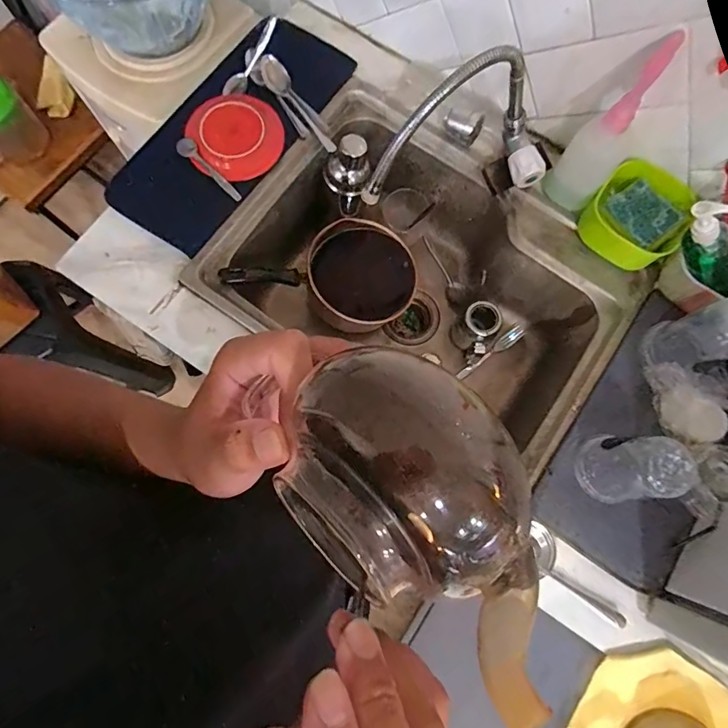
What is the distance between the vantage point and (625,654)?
54.2 cm

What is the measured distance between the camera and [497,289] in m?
0.801

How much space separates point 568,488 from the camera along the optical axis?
0.577 m

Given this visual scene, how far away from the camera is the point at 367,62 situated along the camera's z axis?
723mm

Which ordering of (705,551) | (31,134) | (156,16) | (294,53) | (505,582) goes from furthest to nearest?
(31,134) > (294,53) > (156,16) > (705,551) > (505,582)

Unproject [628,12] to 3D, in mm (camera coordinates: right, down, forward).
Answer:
(300, -399, 506)

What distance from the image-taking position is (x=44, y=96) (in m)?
1.071

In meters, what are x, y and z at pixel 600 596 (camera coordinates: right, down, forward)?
(0.299, 0.295, 0.565)

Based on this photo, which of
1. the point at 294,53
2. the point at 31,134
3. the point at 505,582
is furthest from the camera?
the point at 31,134

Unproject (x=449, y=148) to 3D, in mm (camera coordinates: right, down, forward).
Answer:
(136, -340, 705)

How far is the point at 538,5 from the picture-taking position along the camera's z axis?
55.1 cm

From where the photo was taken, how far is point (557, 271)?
0.673 meters

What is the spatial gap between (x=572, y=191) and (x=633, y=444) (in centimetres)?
37.5

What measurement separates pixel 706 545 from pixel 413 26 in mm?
803

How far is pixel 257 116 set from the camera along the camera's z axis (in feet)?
2.134

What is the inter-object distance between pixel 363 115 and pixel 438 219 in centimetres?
21.2

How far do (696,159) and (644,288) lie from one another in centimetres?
17.5

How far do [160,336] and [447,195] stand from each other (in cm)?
52.0

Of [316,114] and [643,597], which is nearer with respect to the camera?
[643,597]

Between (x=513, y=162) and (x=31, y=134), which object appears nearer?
(x=513, y=162)

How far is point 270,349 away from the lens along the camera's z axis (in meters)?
0.209

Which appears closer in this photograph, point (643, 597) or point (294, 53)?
point (643, 597)

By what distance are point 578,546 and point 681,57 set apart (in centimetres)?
60.3
